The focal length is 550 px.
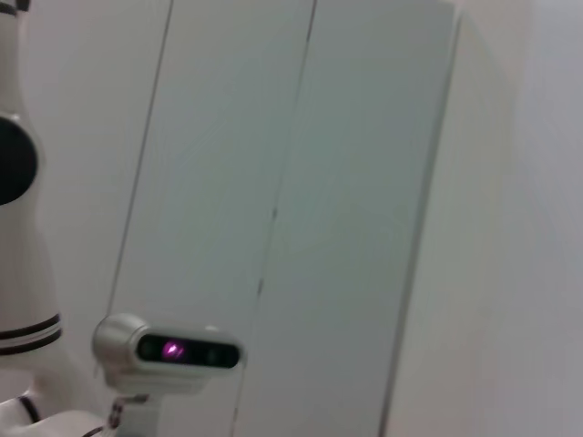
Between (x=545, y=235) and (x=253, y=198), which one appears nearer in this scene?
(x=545, y=235)

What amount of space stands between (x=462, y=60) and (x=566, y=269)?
59.7 cm

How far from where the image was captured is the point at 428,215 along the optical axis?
1.181 m

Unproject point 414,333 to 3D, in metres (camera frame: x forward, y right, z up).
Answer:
(1.135, 0.241, -0.231)

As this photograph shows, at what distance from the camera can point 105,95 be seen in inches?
43.80

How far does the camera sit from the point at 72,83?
109.8 cm

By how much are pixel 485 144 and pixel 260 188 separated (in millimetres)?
469

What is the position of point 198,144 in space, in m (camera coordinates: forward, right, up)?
(1.167, -0.210, 0.163)

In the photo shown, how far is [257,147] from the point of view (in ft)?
3.904

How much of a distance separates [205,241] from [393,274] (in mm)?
424

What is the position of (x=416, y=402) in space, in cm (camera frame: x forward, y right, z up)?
(106.6, 22.9, -34.9)

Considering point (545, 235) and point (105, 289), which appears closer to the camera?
point (545, 235)

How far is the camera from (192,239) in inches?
46.24

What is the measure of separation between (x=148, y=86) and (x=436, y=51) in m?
0.628

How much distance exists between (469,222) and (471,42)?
1.292 feet

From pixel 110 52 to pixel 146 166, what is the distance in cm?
23.5

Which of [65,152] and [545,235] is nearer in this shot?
[545,235]

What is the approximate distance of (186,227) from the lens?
3.838 feet

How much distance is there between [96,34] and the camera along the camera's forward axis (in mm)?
1108

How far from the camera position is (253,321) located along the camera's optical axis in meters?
1.206

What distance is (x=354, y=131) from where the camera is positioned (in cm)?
121.9
